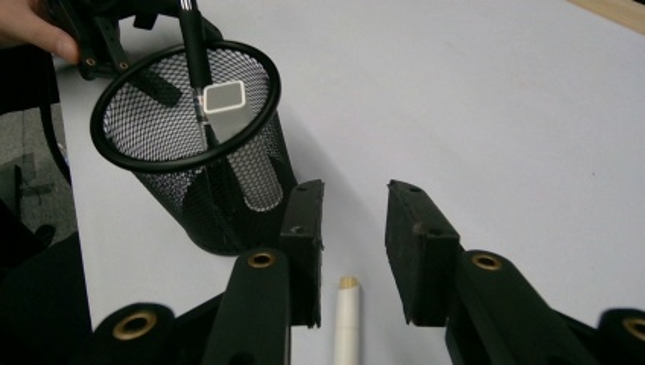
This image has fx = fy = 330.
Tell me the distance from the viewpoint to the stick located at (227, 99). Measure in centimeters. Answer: Roughly 16 centimeters from the viewpoint.
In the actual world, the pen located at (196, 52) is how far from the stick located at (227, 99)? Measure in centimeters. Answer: I'd say 3 centimeters.
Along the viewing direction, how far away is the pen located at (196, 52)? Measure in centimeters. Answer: Roughly 17 centimeters from the viewpoint.
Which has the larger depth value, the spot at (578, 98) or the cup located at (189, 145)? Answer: Probably the spot at (578, 98).
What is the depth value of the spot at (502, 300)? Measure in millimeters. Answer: I'd say 58 millimeters.
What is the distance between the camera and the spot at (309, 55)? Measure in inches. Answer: Its depth is about 13 inches.
